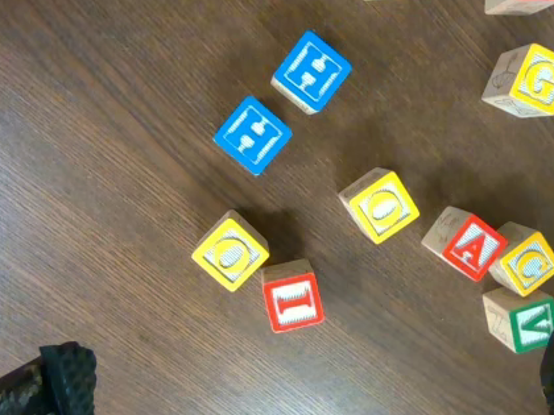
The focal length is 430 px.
1. I want to know how far point (216, 405) is from the camera. Round it. Tell me briefly.
It's about 0.28 m away.
2. Figure out whether point (20, 382) or point (545, 247) is nearer the camera. Tell me briefly.
Point (20, 382) is in front.
3. How far away does point (132, 374) sit from the point where this was shot? Round it. Tell me briefly.
About 0.27 m.
4. Where along the depth axis is point (119, 262), counting from the camera? Round it. Tell me briefly.
Somewhere near 0.26 m.
5. How far away does point (529, 301) sit from the point where this was shot? Round it. Tell me briefly.
Somewhere near 0.25 m.
6. Give me the direct distance from point (545, 247) to point (216, 405). Round it. Tell me briefly.
Just about 0.23 m.
